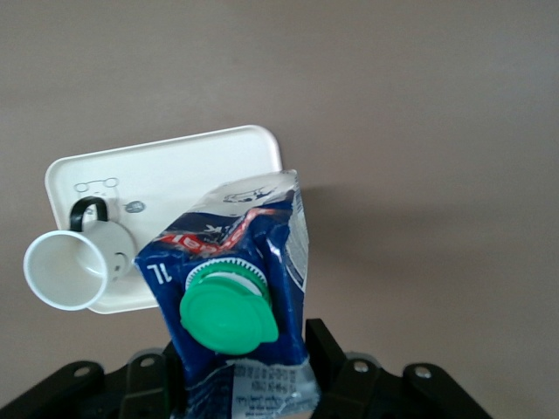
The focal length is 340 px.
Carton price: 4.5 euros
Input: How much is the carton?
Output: The carton costs 4.5 euros.
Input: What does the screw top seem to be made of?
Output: Green plastic
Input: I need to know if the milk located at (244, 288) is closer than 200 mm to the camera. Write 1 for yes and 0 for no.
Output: 1
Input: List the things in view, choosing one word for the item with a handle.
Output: Mug
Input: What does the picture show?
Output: A black gripper is at a blue carton with a green cap, next to a white mug and a white tray on a plain greyish-brown surface.
